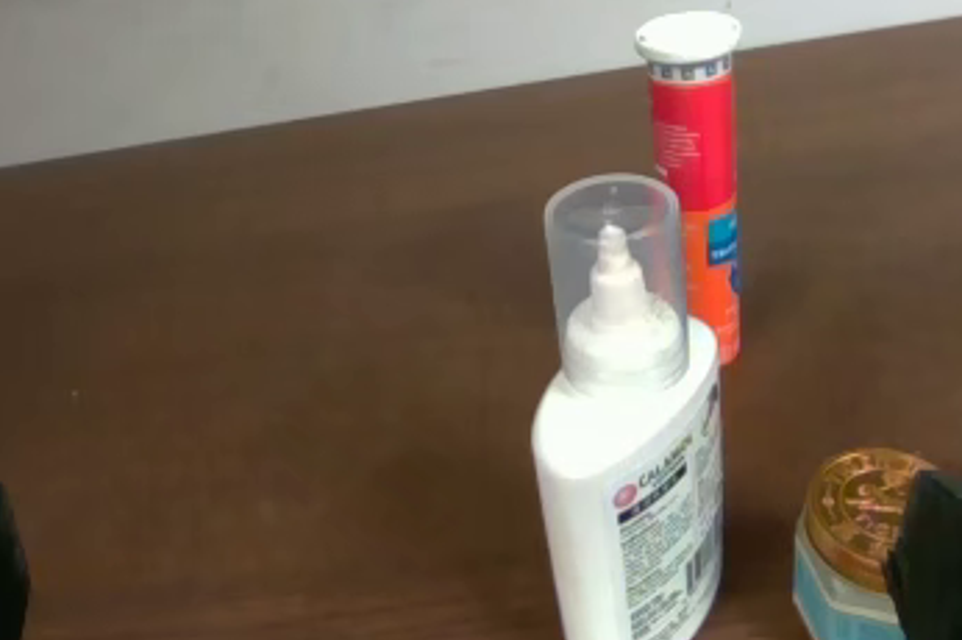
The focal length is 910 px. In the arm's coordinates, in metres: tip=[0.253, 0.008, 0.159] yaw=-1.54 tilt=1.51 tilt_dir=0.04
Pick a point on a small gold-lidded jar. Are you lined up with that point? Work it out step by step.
Small gold-lidded jar: pixel (857, 499)
Where the gripper would land if lowered straight down: below the image
Offset right in the image ≈ 0.082 m
Offset up in the image ≈ 0.099 m
Image right, in the arm's axes = (cos(yaw), sin(yaw)) = (cos(-1.54), sin(-1.54)) = (0.031, -1.000)
Image up, in the arm's axes = (-sin(yaw), cos(yaw)) = (1.000, 0.031)
Move = offset right · image right + offset up · image up = 0.082 · (0.031, -1.000) + 0.099 · (1.000, 0.031) = (0.102, -0.079) m
Goal = tip + move = (0.253, 0.008) + (0.102, -0.079) = (0.355, -0.071) m
Length of the move = √(0.102² + (-0.079)²) = 0.129 m
Lined up (within 0.02 m)? 0.129 ≥ 0.02, so no
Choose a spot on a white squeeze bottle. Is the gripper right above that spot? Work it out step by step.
White squeeze bottle: pixel (626, 435)
Where the gripper would land if lowered straight down: below the image
Offset right in the image ≈ 0.024 m
Offset up in the image ≈ 0.086 m
Image right, in the arm's axes = (cos(yaw), sin(yaw)) = (cos(-1.54), sin(-1.54)) = (0.031, -1.000)
Image up, in the arm's axes = (-sin(yaw), cos(yaw)) = (1.000, 0.031)
Move = offset right · image right + offset up · image up = 0.024 · (0.031, -1.000) + 0.086 · (1.000, 0.031) = (0.087, -0.021) m
Goal = tip + move = (0.253, 0.008) + (0.087, -0.021) = (0.340, -0.013) m
Length of the move = √(0.087² + (-0.021)²) = 0.089 m
Lined up (within 0.02 m)? 0.089 ≥ 0.02, so no
